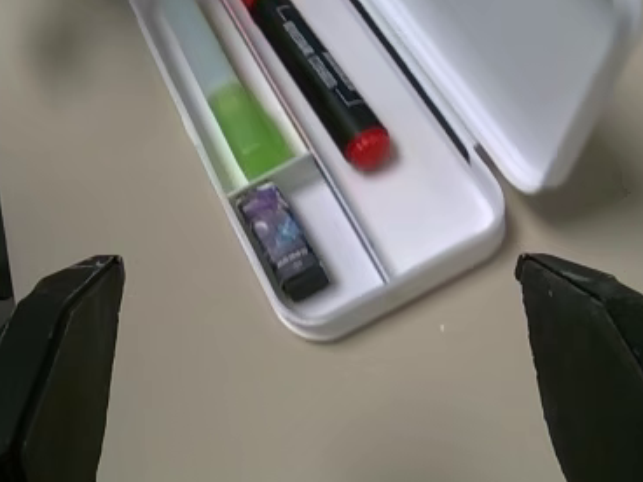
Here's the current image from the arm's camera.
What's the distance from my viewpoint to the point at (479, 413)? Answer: 8.4 in
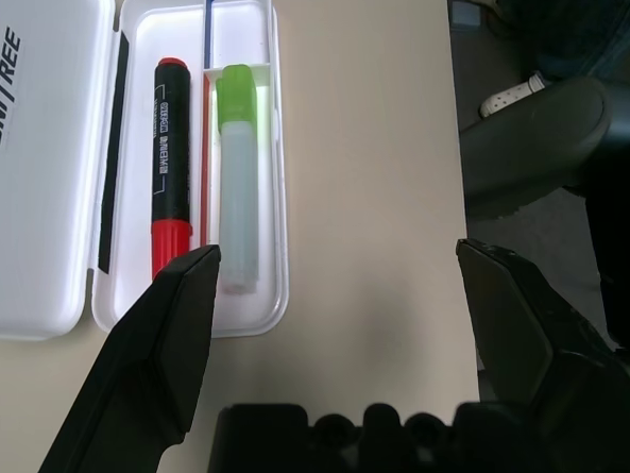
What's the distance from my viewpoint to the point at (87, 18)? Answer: 8.5 in
